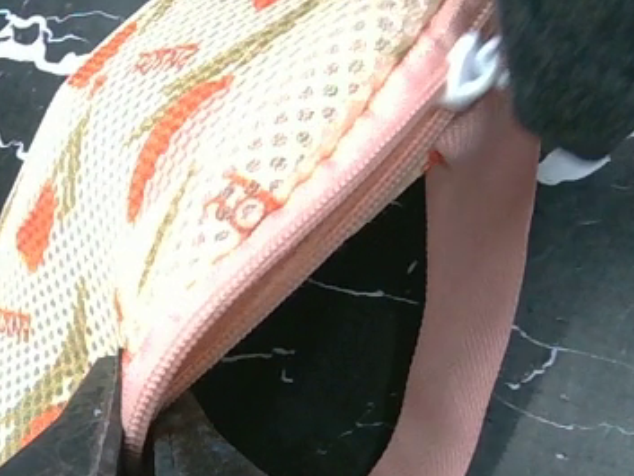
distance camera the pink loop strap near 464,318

Estimated at 8.8in.

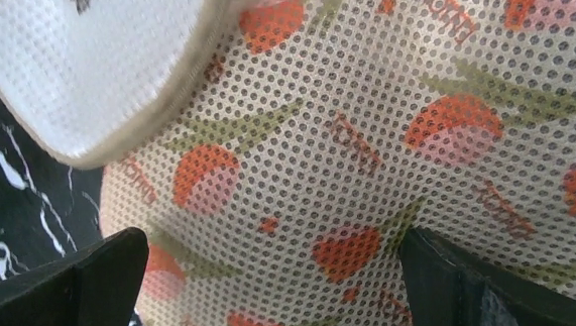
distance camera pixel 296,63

Estimated at 5.3in.

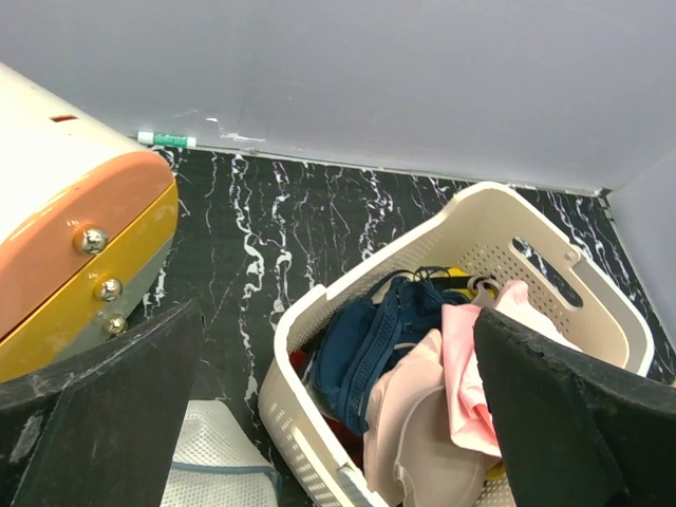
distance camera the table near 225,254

Estimated at 23.7in.

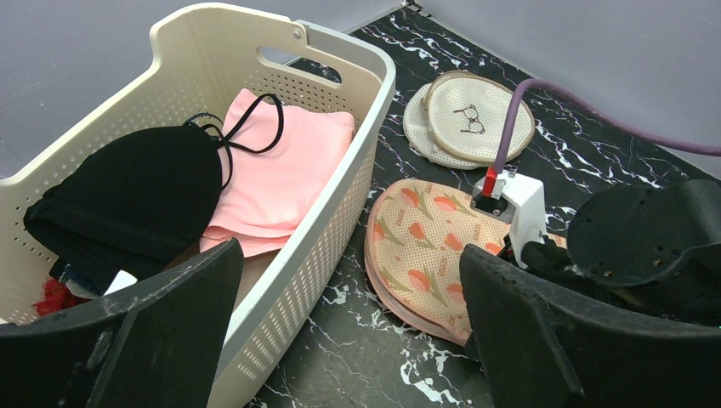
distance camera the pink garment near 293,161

Estimated at 14.0in.

